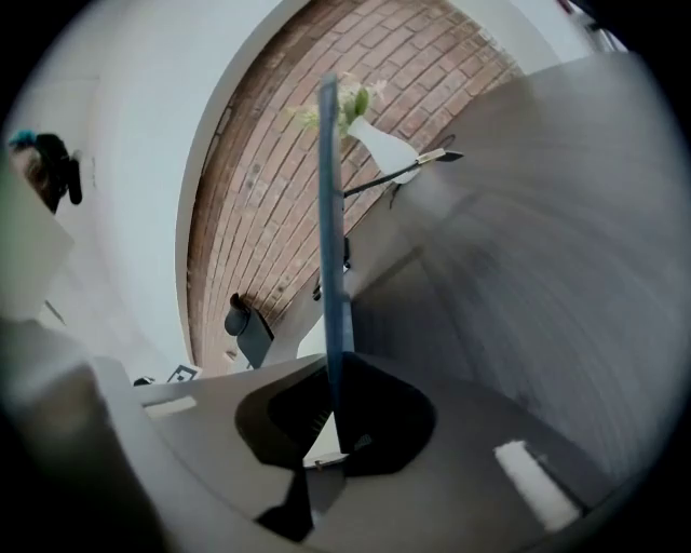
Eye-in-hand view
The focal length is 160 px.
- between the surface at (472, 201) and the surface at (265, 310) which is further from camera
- For the surface at (472, 201) versus the surface at (265, 310), the deeper object is the surface at (265, 310).
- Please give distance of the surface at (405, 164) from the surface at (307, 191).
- The straight-line distance between the surface at (405, 164) and the surface at (307, 191) is 35.3cm.
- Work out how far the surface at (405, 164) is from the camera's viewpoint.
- From where the picture was taken, the surface at (405, 164) is about 34.6cm away.
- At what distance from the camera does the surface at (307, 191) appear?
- In camera coordinates, the surface at (307, 191) has a depth of 55.1cm.
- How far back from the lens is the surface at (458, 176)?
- The camera is separated from the surface at (458, 176) by 19.5cm.
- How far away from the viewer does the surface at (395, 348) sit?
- Relative to the camera, the surface at (395, 348) sits at a depth of 13.5cm.
